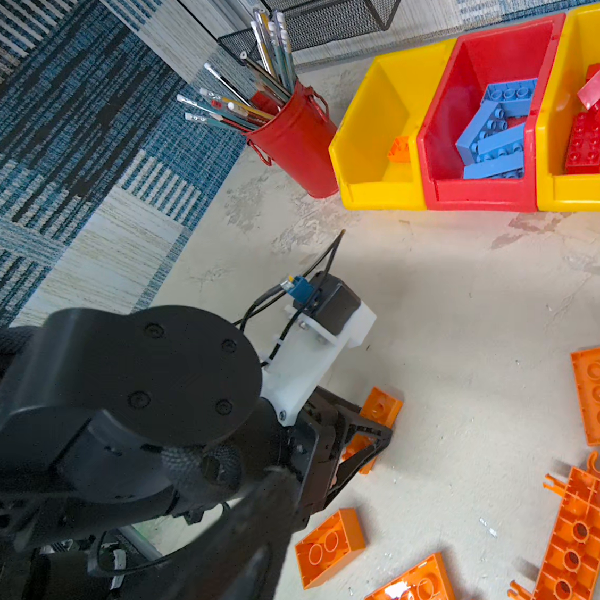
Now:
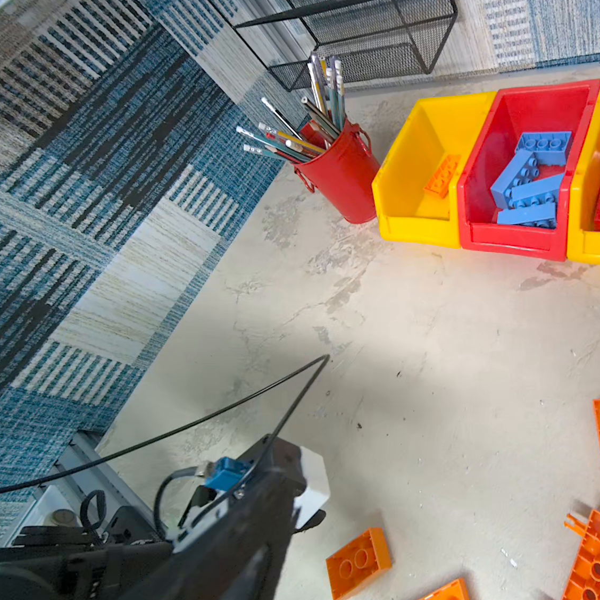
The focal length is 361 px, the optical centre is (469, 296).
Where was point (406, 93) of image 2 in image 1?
[368, 60]
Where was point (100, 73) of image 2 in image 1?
[28, 50]
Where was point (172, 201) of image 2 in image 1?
[125, 190]
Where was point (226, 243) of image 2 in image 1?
[189, 232]
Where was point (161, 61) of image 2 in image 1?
[98, 36]
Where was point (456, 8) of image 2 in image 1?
out of view
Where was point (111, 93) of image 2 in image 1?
[44, 73]
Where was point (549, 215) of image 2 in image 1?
[518, 164]
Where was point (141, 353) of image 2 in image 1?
hidden
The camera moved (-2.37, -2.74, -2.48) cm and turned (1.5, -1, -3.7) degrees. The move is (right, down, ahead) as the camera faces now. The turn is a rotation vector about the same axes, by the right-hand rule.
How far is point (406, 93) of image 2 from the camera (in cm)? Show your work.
Match in image 1: (368, 60)
Lens distortion: small, but non-square pixels can throw off triangulation
Depth by eye ≈ 66.8 cm
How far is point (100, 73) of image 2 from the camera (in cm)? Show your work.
Match in image 1: (28, 50)
Lens distortion: small, but non-square pixels can throw off triangulation
Depth by eye ≈ 52.9 cm
